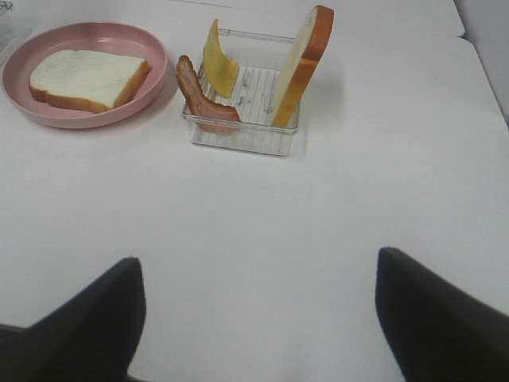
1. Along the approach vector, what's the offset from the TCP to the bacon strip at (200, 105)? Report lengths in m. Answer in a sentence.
Along the tool axis, the bacon strip at (200, 105) sits beyond the tool tip by 0.360 m.
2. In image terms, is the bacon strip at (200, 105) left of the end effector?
yes
